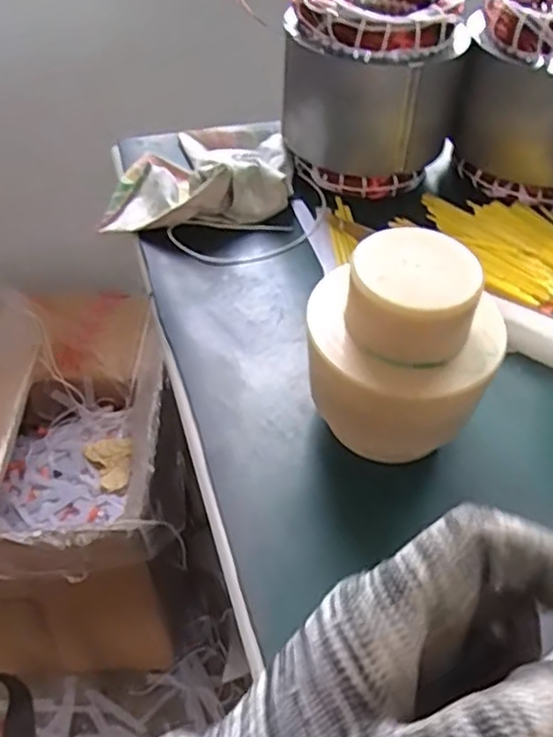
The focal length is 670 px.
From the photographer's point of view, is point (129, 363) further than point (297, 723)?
Yes

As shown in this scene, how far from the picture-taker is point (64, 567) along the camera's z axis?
0.72m

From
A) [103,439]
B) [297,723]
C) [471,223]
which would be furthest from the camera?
[103,439]

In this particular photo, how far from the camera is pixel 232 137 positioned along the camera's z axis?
640mm

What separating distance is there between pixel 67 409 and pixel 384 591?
96.9cm

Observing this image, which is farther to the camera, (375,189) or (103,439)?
(103,439)

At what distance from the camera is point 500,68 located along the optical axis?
54.1cm

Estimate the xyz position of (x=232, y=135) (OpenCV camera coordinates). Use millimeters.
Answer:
(-43, -228, 646)

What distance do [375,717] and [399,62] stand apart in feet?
1.57

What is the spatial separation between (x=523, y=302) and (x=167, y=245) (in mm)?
294

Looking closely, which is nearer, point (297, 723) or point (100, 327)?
point (297, 723)

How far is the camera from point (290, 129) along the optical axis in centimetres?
62.2

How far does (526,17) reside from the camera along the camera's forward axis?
50.5 cm

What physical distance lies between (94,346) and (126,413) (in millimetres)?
115

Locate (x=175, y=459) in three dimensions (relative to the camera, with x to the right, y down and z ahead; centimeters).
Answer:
(-11.8, 10.7, 80.5)

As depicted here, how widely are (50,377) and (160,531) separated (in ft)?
1.32

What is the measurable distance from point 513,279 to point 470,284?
0.20 m

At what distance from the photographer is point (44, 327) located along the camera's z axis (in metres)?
1.05

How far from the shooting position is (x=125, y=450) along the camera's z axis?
40.42 inches

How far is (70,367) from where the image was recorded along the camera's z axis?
1.06 meters

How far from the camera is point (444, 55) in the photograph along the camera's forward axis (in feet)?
1.75

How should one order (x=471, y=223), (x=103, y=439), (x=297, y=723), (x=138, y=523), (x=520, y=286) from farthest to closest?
(x=103, y=439) → (x=138, y=523) → (x=471, y=223) → (x=520, y=286) → (x=297, y=723)

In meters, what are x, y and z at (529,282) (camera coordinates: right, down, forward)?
(0.201, -0.068, 0.520)
